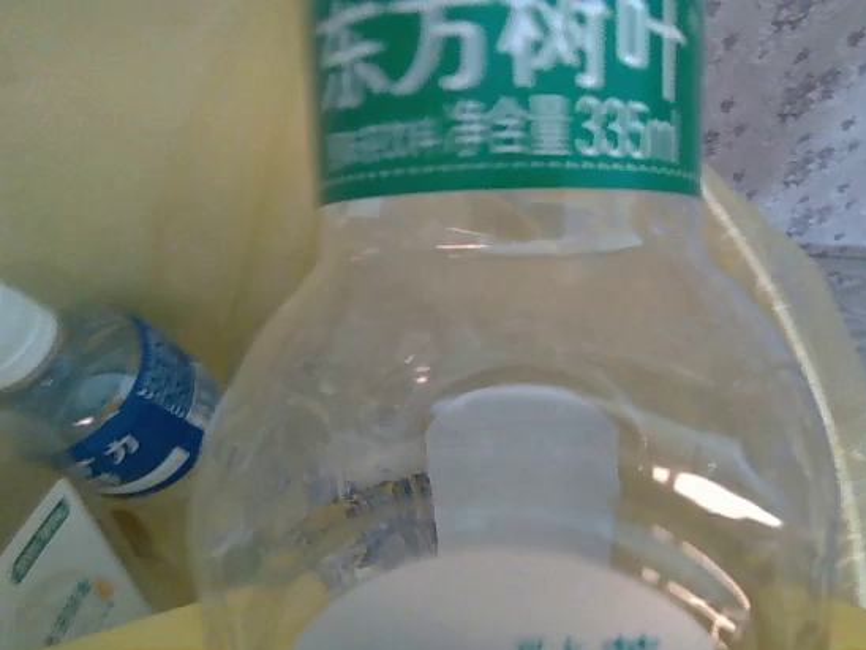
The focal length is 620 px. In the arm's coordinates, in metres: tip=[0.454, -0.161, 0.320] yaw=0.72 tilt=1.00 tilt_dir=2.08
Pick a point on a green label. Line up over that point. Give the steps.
Green label: at (506, 95)
Where the gripper would land: (522, 613)
Offset right in the picture: about -0.018 m
Offset up in the picture: about 0.045 m
Picture right, in the arm's axes = (cos(yaw), sin(yaw)) = (cos(0.72), sin(0.72)) = (0.752, 0.659)
Picture up, in the arm's axes = (-sin(yaw), cos(yaw)) = (-0.659, 0.752)
Move = offset right * picture right + offset up * picture up = -0.018 * (0.752, 0.659) + 0.045 * (-0.659, 0.752) = (-0.043, 0.022) m
New position = tip + move = (0.454, -0.161) + (-0.043, 0.022) = (0.411, -0.139) m
Length of the move = sqrt((-0.043)^2 + 0.022^2) = 0.048 m
Lined up before the move (within 0.02 m)? 0.048 >= 0.02, so no
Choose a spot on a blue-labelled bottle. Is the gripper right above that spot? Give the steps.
Blue-labelled bottle: at (135, 424)
Where the gripper would land: (522, 613)
Offset right in the picture: about -0.101 m
Offset up in the picture: about 0.079 m
Picture right, in the arm's axes = (cos(yaw), sin(yaw)) = (cos(0.72), sin(0.72)) = (0.752, 0.659)
Picture up, in the arm's axes = (-sin(yaw), cos(yaw)) = (-0.659, 0.752)
Move = offset right * picture right + offset up * picture up = -0.101 * (0.752, 0.659) + 0.079 * (-0.659, 0.752) = (-0.128, -0.007) m
New position = tip + move = (0.454, -0.161) + (-0.128, -0.007) = (0.326, -0.168) m
Length of the move = sqrt((-0.128)^2 + (-0.007)^2) = 0.128 m
Lined up (within 0.02 m)? 0.128 >= 0.02, so no
